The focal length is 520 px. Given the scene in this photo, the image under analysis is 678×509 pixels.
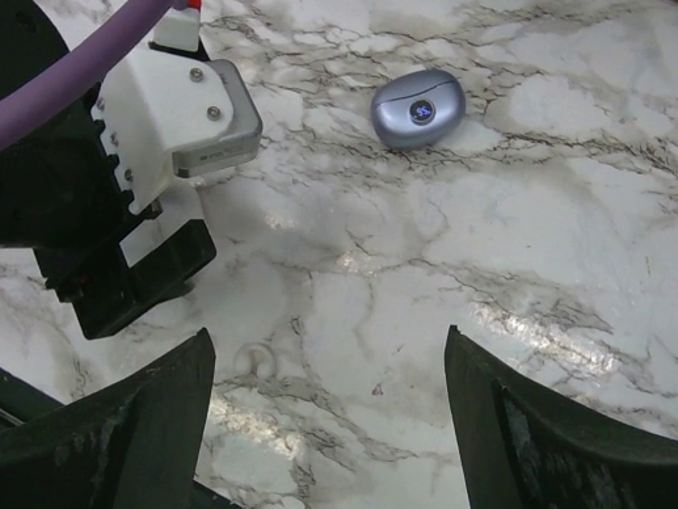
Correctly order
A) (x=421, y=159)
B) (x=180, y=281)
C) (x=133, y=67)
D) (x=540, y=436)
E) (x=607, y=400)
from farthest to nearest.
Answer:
(x=421, y=159) → (x=607, y=400) → (x=180, y=281) → (x=133, y=67) → (x=540, y=436)

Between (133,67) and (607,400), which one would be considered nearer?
(133,67)

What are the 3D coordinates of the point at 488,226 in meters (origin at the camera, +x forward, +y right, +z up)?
(0.344, 0.100, 0.019)

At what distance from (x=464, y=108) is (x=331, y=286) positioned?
0.15m

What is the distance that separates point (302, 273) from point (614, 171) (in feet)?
0.72

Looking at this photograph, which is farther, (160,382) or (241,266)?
(241,266)

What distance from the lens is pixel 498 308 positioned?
1.091ft

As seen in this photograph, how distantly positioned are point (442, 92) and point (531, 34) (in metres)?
0.09

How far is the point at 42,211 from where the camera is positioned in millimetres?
224

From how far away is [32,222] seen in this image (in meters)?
0.22

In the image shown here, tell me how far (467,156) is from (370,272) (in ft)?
0.34

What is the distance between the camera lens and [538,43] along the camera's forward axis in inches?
14.31

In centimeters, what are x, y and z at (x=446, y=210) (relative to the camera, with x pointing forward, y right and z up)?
(35.0, 7.3, 3.0)

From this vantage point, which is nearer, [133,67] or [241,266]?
[133,67]

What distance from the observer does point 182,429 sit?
0.12 metres

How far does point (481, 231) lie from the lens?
1.128 ft

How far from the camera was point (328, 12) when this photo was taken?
1.283ft

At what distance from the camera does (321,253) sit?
1.168 feet

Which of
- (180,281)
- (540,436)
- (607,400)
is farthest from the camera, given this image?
(607,400)

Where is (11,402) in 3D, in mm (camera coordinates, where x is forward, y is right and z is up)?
(369, -238, -107)

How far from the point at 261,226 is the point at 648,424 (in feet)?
0.92

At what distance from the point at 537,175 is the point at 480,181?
0.04 meters

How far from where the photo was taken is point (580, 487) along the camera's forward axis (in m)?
0.06
